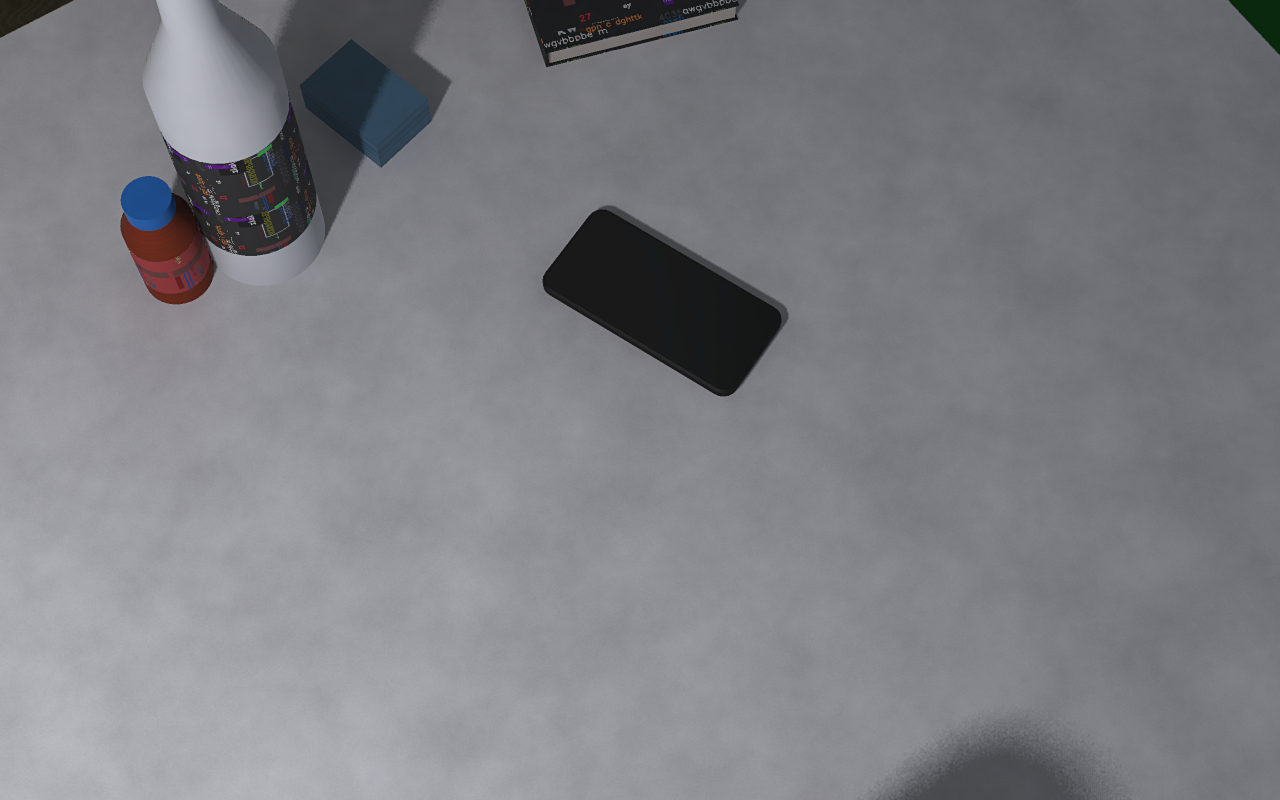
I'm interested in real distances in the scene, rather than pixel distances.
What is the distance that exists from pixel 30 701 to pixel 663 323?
1.440ft

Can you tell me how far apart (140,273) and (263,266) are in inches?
2.99

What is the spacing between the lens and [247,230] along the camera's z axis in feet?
3.96

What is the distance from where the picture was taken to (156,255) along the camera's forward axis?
47.51 inches

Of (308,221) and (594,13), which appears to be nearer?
(308,221)

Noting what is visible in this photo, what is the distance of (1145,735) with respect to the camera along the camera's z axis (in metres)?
1.16

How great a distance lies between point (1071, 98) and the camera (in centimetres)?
133.2

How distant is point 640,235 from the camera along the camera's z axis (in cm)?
127.9

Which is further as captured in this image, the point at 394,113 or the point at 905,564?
the point at 394,113

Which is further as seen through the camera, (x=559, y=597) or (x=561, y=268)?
(x=561, y=268)

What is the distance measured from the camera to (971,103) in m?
1.33

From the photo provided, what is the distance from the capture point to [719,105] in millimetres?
1329

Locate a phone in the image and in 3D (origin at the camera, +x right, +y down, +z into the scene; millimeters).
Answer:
[662,302], at (14, -61, 1260)

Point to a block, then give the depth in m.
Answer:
(366, 103), 1.296 m

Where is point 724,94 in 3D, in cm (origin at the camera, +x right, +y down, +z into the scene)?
(5.6, -20.3, 133.2)

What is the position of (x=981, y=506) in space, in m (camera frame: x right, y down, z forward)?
(0.206, 0.064, 1.214)

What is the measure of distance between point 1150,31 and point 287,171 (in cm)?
59.0

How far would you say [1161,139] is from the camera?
1.32 metres

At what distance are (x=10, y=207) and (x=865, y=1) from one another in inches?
22.90
